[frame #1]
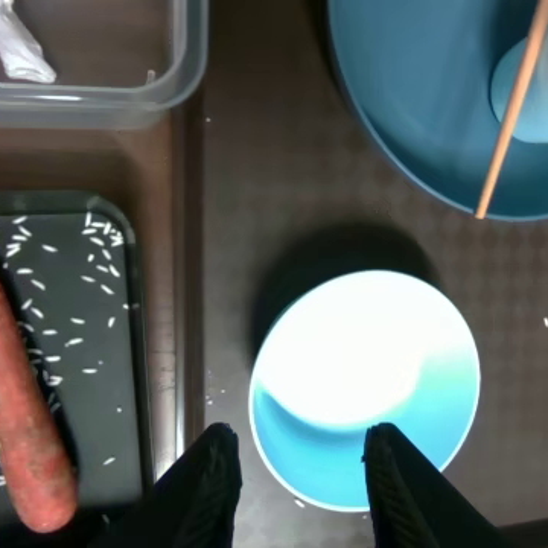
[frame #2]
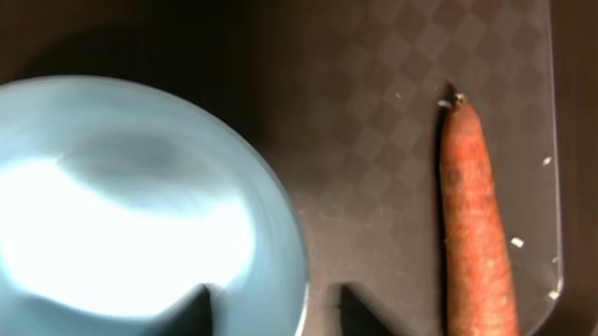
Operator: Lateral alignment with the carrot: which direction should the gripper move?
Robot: Right
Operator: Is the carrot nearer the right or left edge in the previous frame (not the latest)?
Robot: Left
